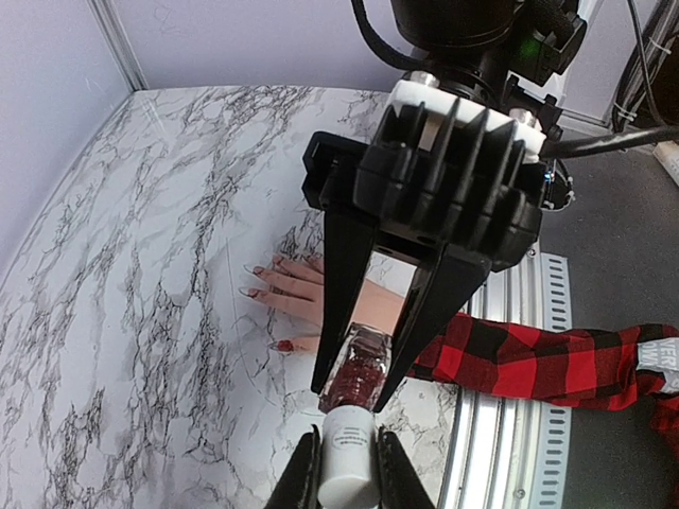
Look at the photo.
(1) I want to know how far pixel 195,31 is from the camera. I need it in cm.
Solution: Around 55.7 cm.
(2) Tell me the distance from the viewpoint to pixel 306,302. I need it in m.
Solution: It's roughly 0.355 m from the lens.
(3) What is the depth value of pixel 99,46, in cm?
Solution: About 53.3 cm.
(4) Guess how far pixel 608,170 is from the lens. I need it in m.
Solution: 0.467 m, roughly.
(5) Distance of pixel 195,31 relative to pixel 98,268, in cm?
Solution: It's about 48.2 cm.
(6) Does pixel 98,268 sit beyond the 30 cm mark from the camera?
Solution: yep
